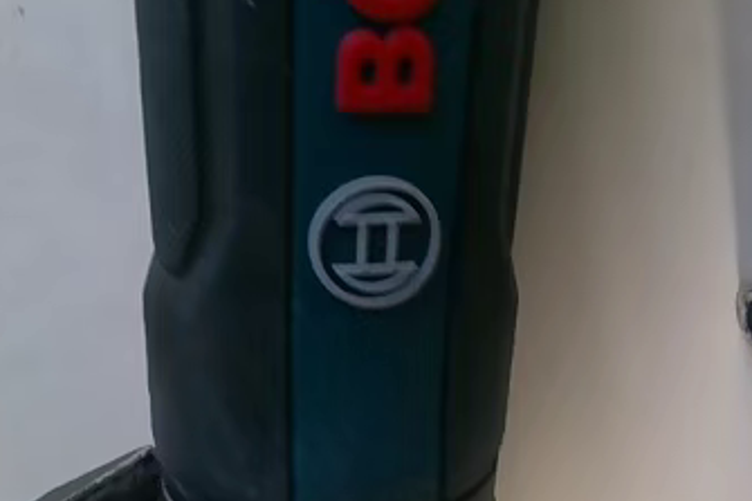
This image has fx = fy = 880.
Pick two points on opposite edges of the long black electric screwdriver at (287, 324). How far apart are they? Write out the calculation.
True span ≈ 3.3 cm
Edge pixels: (147, 324), (512, 324)
Apparent span = 512 - 147 = 365 px
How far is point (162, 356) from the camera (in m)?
0.08
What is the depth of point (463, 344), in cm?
7.7
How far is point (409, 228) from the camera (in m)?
0.07
